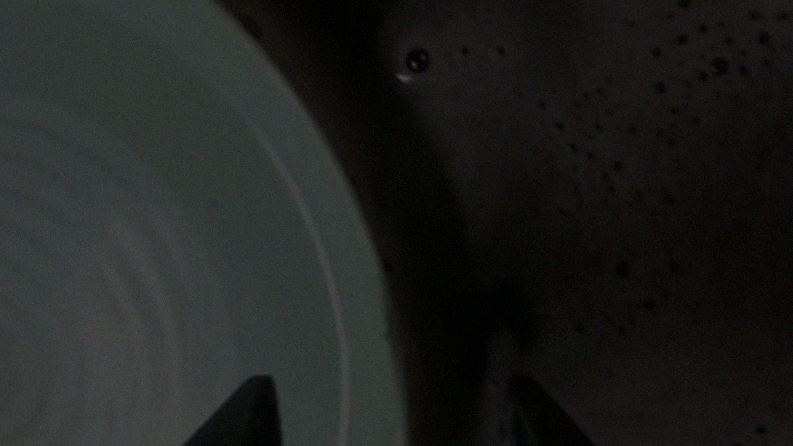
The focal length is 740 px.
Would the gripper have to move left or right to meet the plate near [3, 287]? Left
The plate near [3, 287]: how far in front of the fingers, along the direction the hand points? 51 mm
